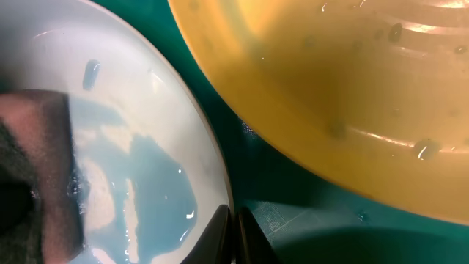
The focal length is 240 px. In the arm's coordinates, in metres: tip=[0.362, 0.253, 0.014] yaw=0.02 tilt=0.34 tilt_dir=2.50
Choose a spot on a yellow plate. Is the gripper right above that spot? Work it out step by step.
Yellow plate: pixel (338, 73)
Going straight down, the gripper lands at: (240, 201)
Offset right in the picture ≈ 0.036 m
Offset up in the picture ≈ 0.056 m
Picture right, in the arm's axes = (cos(yaw), sin(yaw)) = (cos(0.02), sin(0.02)) = (1.000, 0.020)
Picture up, in the arm's axes = (-sin(yaw), cos(yaw)) = (-0.020, 1.000)
Move = offset right × picture right + offset up × picture up = 0.036 × (1.000, 0.020) + 0.056 × (-0.020, 1.000) = (0.035, 0.057) m
Target = tip + move = (0.362, 0.253) + (0.035, 0.057) = (0.397, 0.310) m
Length of the move = √(0.035² + 0.057²) = 0.067 m
Lined up (within 0.02 m)? 0.067 ≥ 0.02, so no
